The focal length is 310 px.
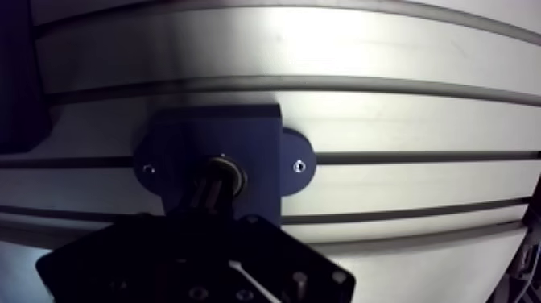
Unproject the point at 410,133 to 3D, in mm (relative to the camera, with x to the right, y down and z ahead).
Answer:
(97, -18, 192)

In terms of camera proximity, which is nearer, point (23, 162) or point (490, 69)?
point (490, 69)

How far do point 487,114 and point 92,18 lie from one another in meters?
0.280

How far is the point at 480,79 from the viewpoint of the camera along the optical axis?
0.172m

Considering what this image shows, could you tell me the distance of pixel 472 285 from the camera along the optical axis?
25.5cm

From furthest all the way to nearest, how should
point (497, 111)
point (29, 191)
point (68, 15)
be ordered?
point (29, 191) > point (497, 111) > point (68, 15)

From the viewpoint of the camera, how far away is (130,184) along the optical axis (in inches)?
8.16

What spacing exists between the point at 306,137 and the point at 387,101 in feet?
0.187

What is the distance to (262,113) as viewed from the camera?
168 mm

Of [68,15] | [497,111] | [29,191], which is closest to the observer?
[68,15]

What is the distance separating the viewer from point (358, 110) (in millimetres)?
185

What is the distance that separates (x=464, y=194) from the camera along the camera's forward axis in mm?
216

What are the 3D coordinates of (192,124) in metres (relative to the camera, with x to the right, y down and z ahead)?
(-0.041, -0.019, 0.163)

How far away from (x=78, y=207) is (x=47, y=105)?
87 millimetres

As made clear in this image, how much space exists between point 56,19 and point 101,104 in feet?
0.223

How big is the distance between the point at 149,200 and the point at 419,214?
8.30 inches

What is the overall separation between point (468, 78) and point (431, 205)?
4.03 inches

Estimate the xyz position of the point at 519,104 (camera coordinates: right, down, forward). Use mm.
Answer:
(199, -44, 181)

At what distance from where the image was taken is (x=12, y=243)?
0.224 metres

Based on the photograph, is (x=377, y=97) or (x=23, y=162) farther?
(x=23, y=162)

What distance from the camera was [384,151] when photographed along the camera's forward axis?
19.7 cm

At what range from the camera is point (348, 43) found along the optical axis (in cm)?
16.5
